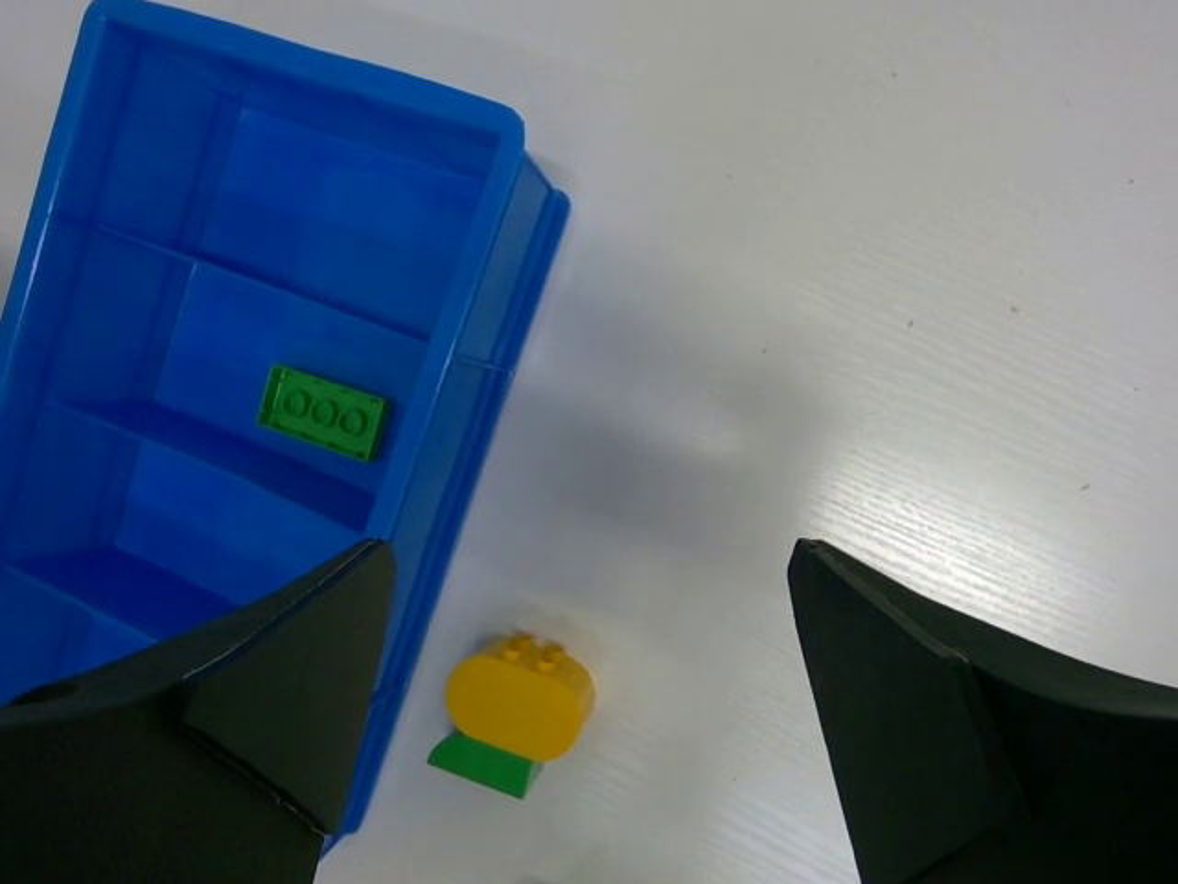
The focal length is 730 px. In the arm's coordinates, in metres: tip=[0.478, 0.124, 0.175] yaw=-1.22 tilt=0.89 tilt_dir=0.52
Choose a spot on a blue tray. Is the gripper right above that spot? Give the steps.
Blue tray: pixel (260, 201)
Going straight down, the gripper lands at: (678, 506)
Error right in the image ≈ -0.210 m
Error up in the image ≈ 0.154 m
Image right, in the arm's axes = (cos(yaw), sin(yaw)) = (cos(-1.22), sin(-1.22)) = (0.344, -0.939)
Image up, in the arm's axes = (-sin(yaw), cos(yaw)) = (0.939, 0.344)
Move = error right × image right + error up × image up = -0.210 × (0.344, -0.939) + 0.154 × (0.939, 0.344) = (0.072, 0.250) m
Target = tip + move = (0.478, 0.124) + (0.072, 0.250) = (0.550, 0.374) m
Length of the move = √(0.072² + 0.250²) = 0.260 m
Lined up (within 0.02 m)? 0.260 ≥ 0.02, so no
